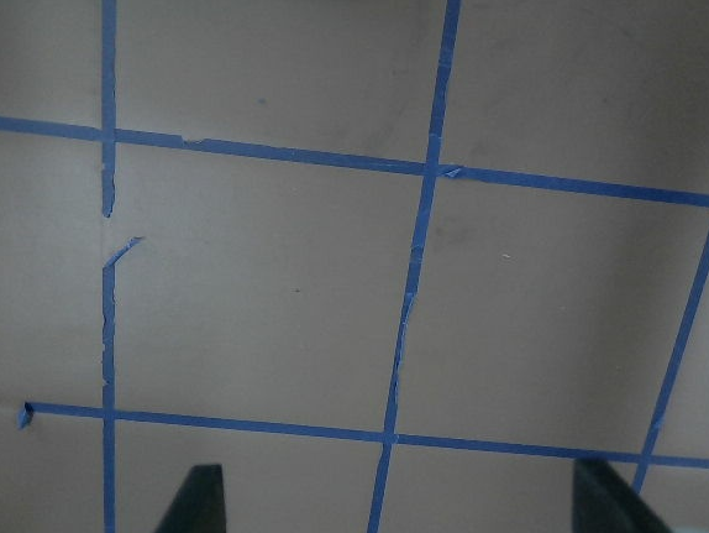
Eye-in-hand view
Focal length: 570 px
Is the spot at pixel x=703, y=296 more distant from the camera than 40 inches? (Y/N)
N
What distance separates the spot at pixel x=358, y=391 from the camera in inches? Use a full sentence.
In camera coordinates, the spot at pixel x=358, y=391 has a depth of 19.4 inches.
The spot at pixel x=271, y=468 to the spot at pixel x=358, y=391, how far in inches? Use a full sentence.
In the real scene, the spot at pixel x=271, y=468 and the spot at pixel x=358, y=391 are separated by 4.3 inches, point to point.
In this image, is the spot at pixel x=346, y=198 over 7 inches away from the camera? (Y/N)
Y
Range to the spot at pixel x=113, y=74 in inches? Use a full sentence.
As far as I can tell, the spot at pixel x=113, y=74 is 16.3 inches from the camera.
Say how far the spot at pixel x=346, y=198 is from the spot at pixel x=513, y=257. I need it in inches. Use a full sentence.
The 3D distance between the spot at pixel x=346, y=198 and the spot at pixel x=513, y=257 comes to 5.6 inches.
